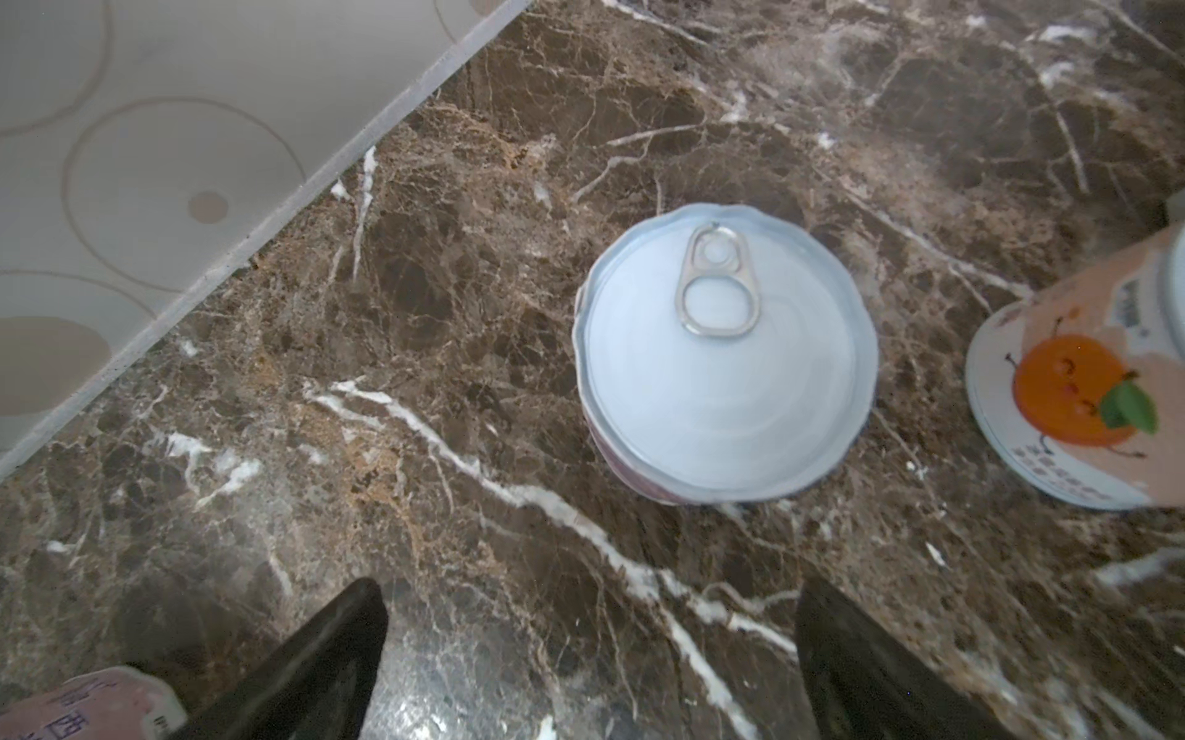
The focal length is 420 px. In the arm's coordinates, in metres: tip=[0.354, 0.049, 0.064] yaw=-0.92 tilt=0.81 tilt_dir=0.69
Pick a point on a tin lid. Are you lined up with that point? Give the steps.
Tin lid: at (726, 335)
Spot straight below the gripper: (589, 581)
Gap right in the image ~ 0.037 m
Gap up in the image ~ 0.060 m
Image right, in the arm's axes = (cos(yaw), sin(yaw)) = (cos(-0.92), sin(-0.92)) = (0.606, -0.796)
Image up, in the arm's axes = (-sin(yaw), cos(yaw)) = (0.796, 0.606)
Move = gap right * image right + gap up * image up = 0.037 * (0.606, -0.796) + 0.060 * (0.796, 0.606) = (0.070, 0.007) m
New position = tip + move = (0.354, 0.049) + (0.070, 0.007) = (0.424, 0.056) m
Length of the move = sqrt(0.070**2 + 0.007**2) = 0.070 m
Lined up (within 0.02 m)? 0.070 >= 0.02, so no
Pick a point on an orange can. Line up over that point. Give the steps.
Orange can: at (1076, 358)
Spot straight below the gripper: (589, 581)
Gap right in the image ~ 0.144 m
Gap up in the image ~ 0.059 m
Image right, in the arm's axes = (cos(yaw), sin(yaw)) = (cos(-0.92), sin(-0.92)) = (0.606, -0.796)
Image up, in the arm's axes = (-sin(yaw), cos(yaw)) = (0.796, 0.606)
Move = gap right * image right + gap up * image up = 0.144 * (0.606, -0.796) + 0.059 * (0.796, 0.606) = (0.134, -0.079) m
New position = tip + move = (0.354, 0.049) + (0.134, -0.079) = (0.488, -0.030) m
Length of the move = sqrt(0.134**2 + (-0.079)**2) = 0.156 m
Lined up before moving (within 0.02 m)? 0.156 >= 0.02, so no
